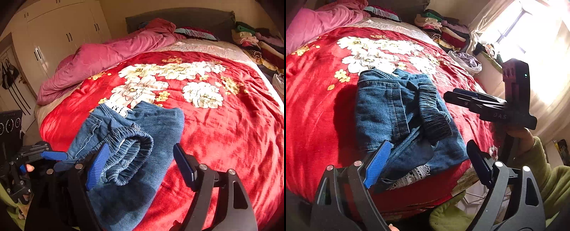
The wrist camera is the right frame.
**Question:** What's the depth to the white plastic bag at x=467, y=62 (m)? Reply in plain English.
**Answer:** The distance between the lens and the white plastic bag at x=467, y=62 is 1.484 metres.

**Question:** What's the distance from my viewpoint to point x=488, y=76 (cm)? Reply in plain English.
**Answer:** Seen from the camera, point x=488, y=76 lies at a depth of 154.3 centimetres.

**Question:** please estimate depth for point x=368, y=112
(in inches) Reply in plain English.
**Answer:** The depth of point x=368, y=112 is 5.2 inches.

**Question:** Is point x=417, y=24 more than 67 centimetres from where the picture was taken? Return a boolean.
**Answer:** true

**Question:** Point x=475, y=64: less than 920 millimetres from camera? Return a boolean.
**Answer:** false

